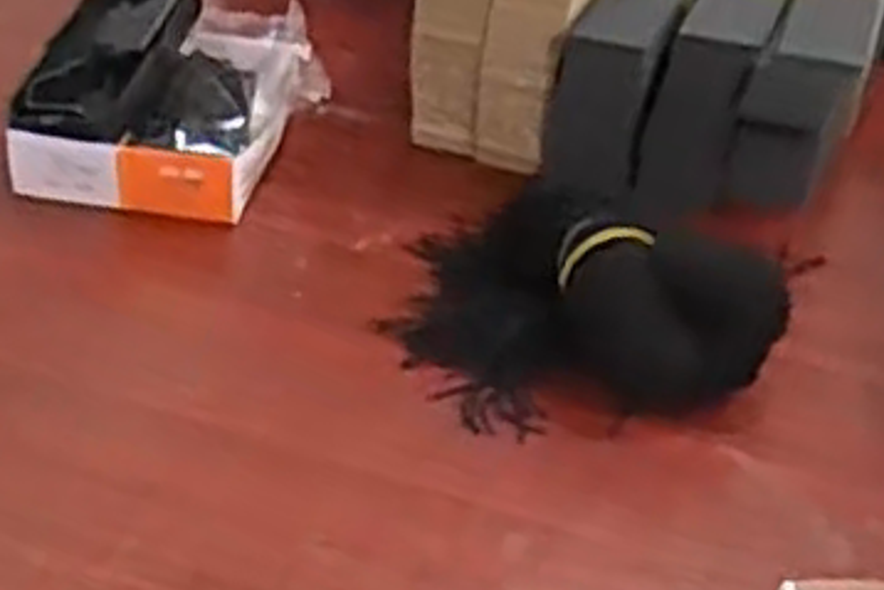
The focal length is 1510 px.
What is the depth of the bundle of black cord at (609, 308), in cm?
52.4
